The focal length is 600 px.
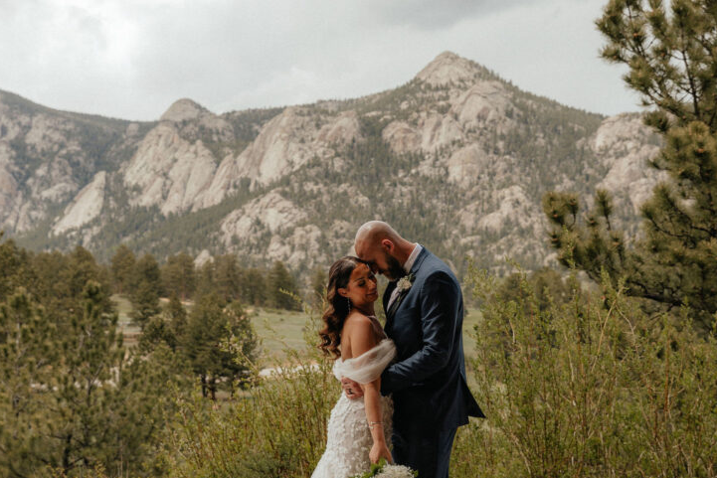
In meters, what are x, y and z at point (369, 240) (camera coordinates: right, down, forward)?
(0.06, 0.01, 3.65)

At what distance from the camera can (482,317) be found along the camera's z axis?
6536 millimetres

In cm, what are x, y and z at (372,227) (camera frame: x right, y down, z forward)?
(8, -7, 370)

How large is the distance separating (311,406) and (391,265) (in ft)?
10.2

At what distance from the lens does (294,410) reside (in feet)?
21.1

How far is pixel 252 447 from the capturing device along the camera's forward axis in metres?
6.60

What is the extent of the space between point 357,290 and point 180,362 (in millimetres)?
29181

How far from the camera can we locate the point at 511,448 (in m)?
6.33

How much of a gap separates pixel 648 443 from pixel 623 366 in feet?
2.62

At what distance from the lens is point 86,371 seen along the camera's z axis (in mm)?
15455

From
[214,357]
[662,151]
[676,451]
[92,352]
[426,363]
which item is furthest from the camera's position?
[214,357]

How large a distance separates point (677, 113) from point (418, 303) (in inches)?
379

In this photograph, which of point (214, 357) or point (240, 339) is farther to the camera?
point (214, 357)

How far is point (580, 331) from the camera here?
6.48 metres

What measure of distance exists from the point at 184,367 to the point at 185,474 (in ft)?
81.0

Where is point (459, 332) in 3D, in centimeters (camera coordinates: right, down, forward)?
(61, 57, 368)

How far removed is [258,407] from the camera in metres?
6.79

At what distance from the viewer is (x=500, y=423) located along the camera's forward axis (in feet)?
20.5

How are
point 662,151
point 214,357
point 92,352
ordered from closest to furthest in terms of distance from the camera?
point 662,151
point 92,352
point 214,357

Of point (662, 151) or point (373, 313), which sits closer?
point (373, 313)

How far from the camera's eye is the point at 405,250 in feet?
12.4

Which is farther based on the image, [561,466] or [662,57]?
[662,57]

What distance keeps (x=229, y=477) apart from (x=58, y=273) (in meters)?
58.7
